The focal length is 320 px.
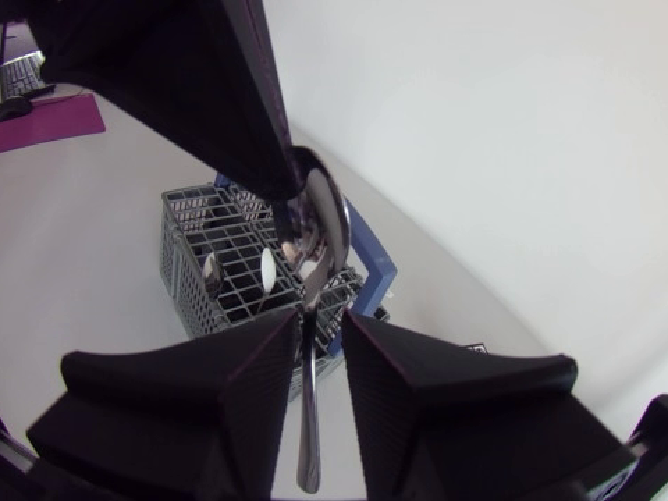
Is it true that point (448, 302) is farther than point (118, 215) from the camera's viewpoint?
Yes

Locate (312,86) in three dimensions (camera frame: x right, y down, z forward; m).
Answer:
(-0.060, -0.475, 0.834)

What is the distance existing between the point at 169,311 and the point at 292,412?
0.587 ft

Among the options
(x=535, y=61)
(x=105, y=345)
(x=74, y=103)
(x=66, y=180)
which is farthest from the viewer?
(x=74, y=103)

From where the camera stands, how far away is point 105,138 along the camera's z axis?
479mm

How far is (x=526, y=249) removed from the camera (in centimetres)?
60.5

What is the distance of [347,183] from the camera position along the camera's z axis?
0.750 metres

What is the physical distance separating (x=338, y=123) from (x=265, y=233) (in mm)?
616

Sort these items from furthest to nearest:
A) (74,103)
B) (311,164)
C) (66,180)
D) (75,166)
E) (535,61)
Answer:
1. (74,103)
2. (535,61)
3. (75,166)
4. (66,180)
5. (311,164)

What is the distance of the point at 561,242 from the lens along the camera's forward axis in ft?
1.801

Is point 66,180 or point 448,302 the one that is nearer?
point 66,180

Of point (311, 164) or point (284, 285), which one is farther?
point (284, 285)

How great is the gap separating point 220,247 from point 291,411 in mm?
187

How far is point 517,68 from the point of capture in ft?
1.630

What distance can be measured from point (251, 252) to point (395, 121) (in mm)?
581

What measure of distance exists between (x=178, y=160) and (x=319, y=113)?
46.2cm

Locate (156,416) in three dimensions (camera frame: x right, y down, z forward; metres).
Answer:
(-0.027, 0.026, 0.038)

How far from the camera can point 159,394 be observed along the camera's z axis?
0.038m

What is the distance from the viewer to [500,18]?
1.541ft

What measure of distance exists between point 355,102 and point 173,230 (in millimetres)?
660

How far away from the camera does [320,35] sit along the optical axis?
29.79 inches

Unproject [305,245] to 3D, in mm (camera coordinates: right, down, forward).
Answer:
(-9, -1, 98)

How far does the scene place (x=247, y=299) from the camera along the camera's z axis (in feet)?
0.796
